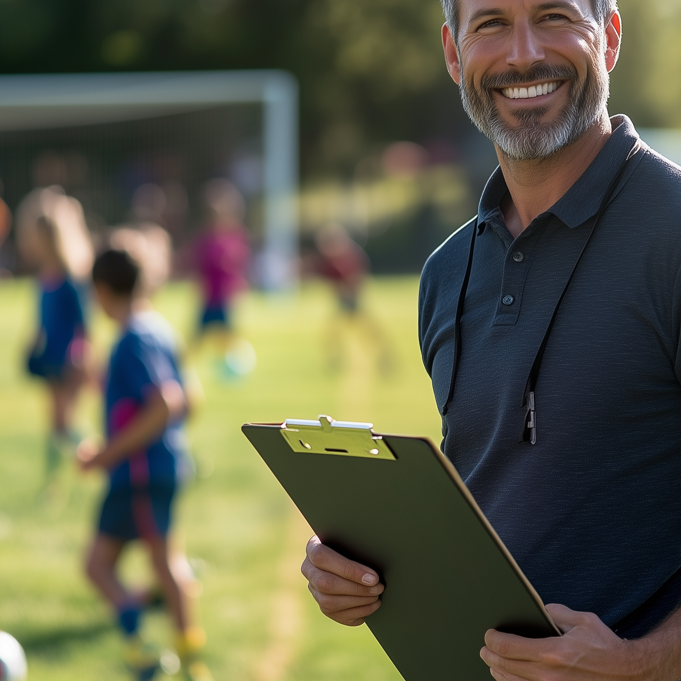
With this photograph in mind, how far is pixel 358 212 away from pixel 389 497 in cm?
4071

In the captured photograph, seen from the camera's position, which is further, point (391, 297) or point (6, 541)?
point (391, 297)

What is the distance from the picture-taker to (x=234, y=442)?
11242 millimetres

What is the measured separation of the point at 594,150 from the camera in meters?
2.08

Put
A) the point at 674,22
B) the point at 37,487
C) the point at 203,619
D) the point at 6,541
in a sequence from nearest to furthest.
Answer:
the point at 203,619
the point at 6,541
the point at 37,487
the point at 674,22

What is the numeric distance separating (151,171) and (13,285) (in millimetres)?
4022

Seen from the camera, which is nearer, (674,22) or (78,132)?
(78,132)

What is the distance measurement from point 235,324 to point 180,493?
12.9 meters

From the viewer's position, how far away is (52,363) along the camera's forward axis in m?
9.23

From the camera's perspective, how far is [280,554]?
7.70 metres

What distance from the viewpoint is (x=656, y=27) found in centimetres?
5049

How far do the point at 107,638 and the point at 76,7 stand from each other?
35082 mm

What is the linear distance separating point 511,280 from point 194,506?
6.96 metres

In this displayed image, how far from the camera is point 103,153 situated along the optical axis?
28.9 metres

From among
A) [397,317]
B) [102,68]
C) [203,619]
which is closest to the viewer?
[203,619]

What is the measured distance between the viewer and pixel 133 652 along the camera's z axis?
5196mm

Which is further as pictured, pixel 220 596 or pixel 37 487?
pixel 37 487

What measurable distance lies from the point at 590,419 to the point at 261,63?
38.4 m

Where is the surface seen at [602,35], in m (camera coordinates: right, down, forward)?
(0.44, -0.51, 2.07)

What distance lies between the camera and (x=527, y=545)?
199 cm

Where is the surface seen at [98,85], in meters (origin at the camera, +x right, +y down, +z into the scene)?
(-6.22, -6.57, 32.10)

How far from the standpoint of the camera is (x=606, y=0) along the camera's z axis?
210cm

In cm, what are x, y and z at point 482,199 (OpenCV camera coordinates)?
(26, -26, 228)
